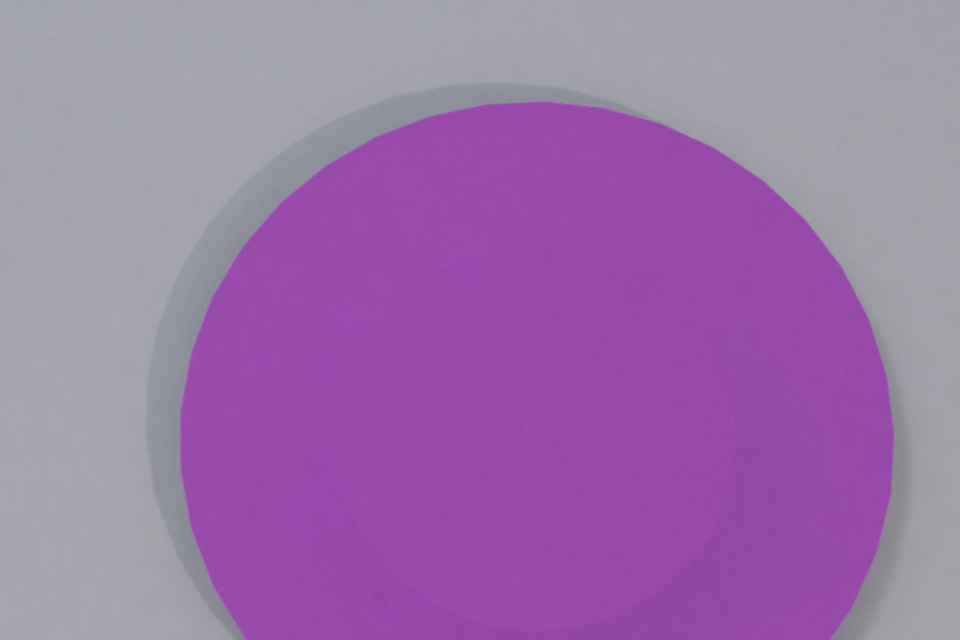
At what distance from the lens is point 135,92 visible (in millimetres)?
638

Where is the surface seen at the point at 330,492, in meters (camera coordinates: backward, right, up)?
(-0.586, -0.044, -0.051)

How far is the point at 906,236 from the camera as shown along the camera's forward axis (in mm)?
620

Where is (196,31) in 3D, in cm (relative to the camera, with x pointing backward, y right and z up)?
(-64.6, -9.2, 9.4)

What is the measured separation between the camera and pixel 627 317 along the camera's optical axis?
23.87 inches

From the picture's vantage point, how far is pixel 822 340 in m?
0.595

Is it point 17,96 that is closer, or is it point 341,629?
point 341,629

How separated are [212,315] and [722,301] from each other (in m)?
0.154

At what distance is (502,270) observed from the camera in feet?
2.008

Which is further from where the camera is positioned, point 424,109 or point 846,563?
point 424,109

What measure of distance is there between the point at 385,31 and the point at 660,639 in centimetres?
21.7

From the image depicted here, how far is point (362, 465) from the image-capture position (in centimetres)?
59.0

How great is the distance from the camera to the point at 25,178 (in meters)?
0.628

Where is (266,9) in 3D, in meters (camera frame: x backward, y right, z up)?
(-0.649, -0.070, 0.101)

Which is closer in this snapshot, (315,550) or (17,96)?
(315,550)

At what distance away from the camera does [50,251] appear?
2.032 feet

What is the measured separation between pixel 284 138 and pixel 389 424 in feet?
0.337

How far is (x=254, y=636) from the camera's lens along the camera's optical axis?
56.3 centimetres

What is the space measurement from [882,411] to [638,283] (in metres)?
0.083

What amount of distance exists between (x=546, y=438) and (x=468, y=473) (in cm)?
2.6

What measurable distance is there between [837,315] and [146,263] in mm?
212
